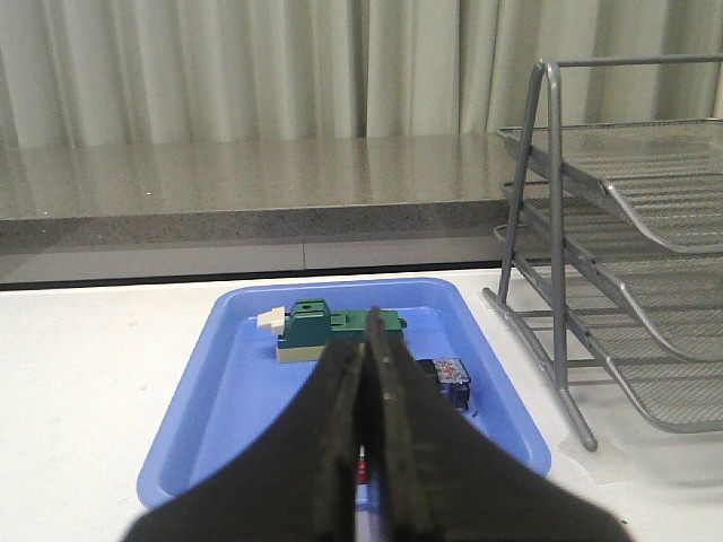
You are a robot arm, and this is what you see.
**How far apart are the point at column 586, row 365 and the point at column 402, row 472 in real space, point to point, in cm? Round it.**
47 cm

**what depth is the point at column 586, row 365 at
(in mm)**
491 mm

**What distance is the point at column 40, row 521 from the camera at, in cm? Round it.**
36 cm

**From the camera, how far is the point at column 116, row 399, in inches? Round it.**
19 in

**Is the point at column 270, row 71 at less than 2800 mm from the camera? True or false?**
true

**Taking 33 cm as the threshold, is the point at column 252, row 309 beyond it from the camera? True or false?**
true

